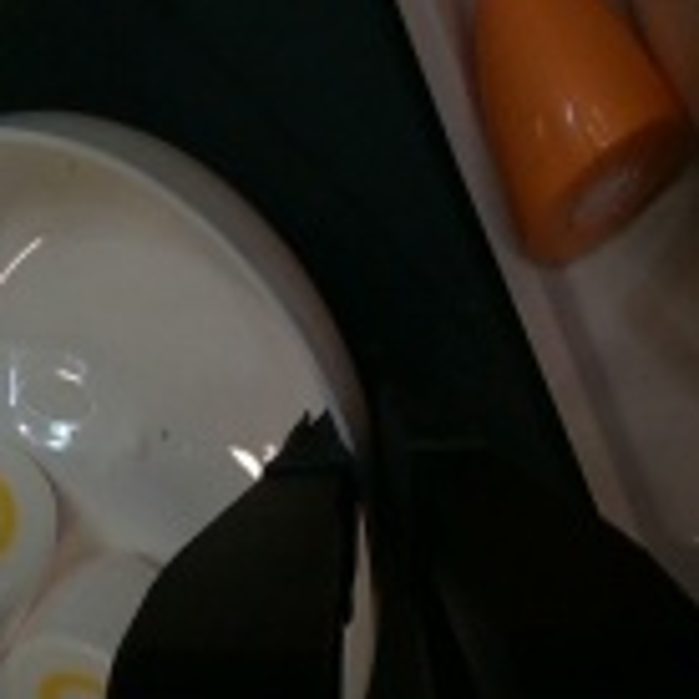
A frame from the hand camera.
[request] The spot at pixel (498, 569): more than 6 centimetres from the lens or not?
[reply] yes
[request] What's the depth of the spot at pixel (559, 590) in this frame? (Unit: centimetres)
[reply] ~8.1 centimetres
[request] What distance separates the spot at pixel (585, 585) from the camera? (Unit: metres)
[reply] ~0.082 metres
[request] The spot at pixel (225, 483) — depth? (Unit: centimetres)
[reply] ~14.8 centimetres
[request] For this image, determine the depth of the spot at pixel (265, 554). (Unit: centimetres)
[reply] ~9.1 centimetres
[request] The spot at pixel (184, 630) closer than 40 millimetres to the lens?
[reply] no
